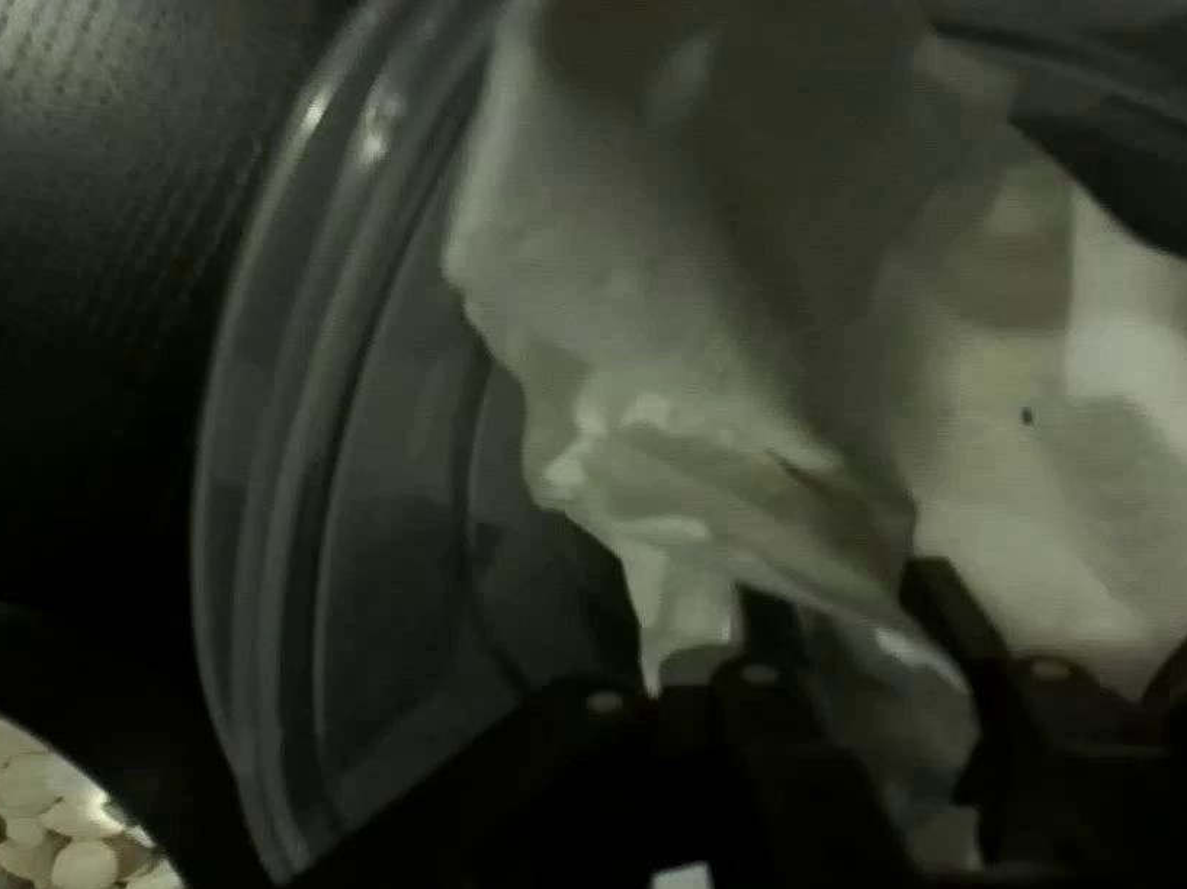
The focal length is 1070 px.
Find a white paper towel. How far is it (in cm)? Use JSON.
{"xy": [648, 276], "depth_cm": 14.6}
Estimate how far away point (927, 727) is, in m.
0.146
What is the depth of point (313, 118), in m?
0.177
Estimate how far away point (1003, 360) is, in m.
0.163
